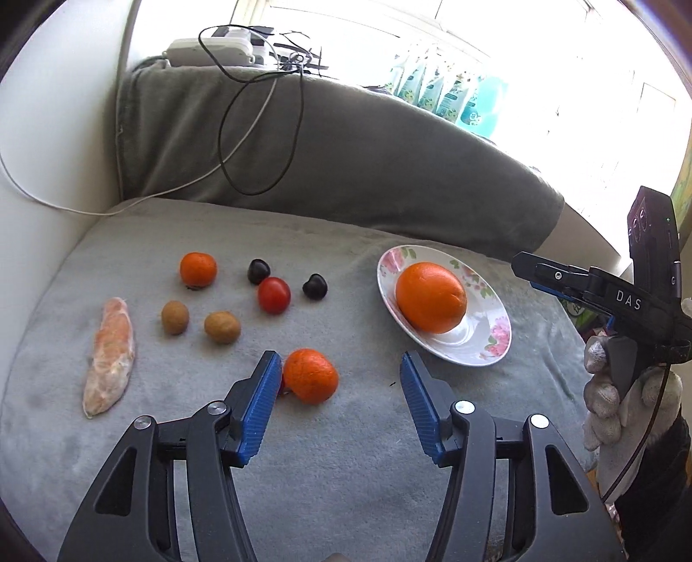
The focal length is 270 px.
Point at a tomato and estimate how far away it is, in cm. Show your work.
Pixel: (272, 291)
Edges: (273, 277), (273, 314)
Size in pixels = 314 − 277 = 37 px
Actual size ≈ 3.3 cm
Distance from the camera = focal length × actual size / size in pixels = 270 × 3.3 / 37 = 24.1 cm
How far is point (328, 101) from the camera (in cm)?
26.9
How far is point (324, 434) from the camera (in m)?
0.17
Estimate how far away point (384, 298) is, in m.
0.24
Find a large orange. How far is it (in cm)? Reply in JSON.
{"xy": [431, 297], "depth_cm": 22.6}
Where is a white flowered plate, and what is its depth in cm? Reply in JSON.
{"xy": [479, 342], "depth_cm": 26.0}
